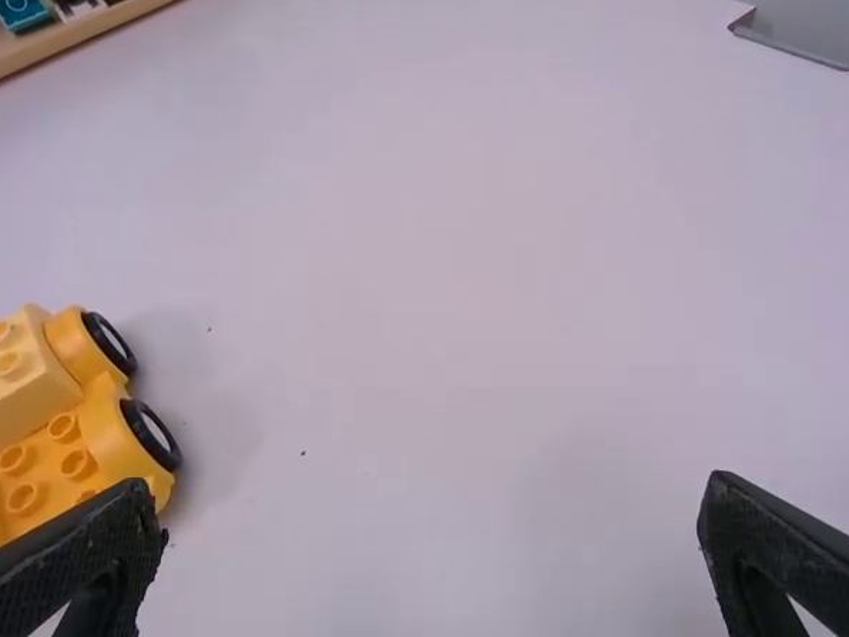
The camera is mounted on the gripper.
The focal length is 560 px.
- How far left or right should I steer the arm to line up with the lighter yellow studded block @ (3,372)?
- 12.9 centimeters left
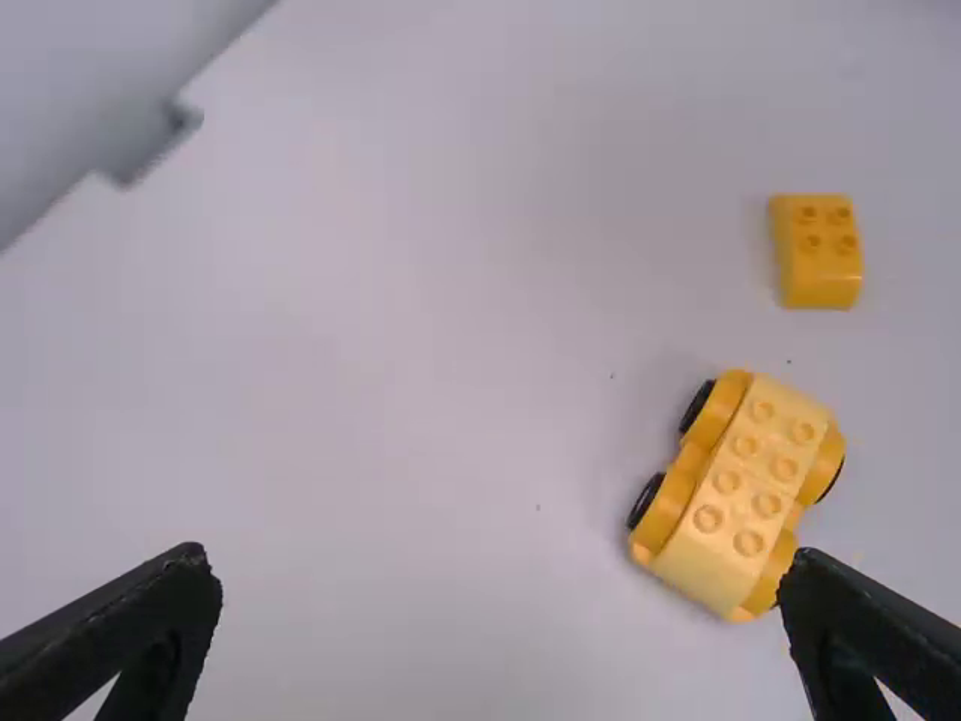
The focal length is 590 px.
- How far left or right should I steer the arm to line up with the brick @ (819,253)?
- 15.3 centimeters right
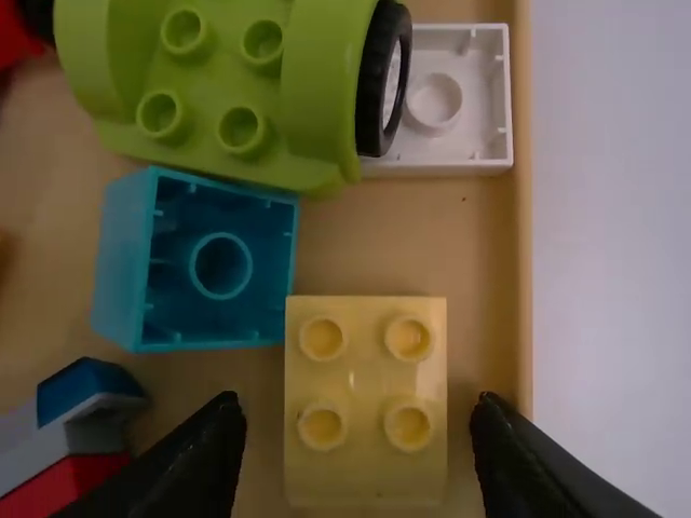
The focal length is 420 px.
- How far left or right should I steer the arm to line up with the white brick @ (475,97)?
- 2.7 centimeters right
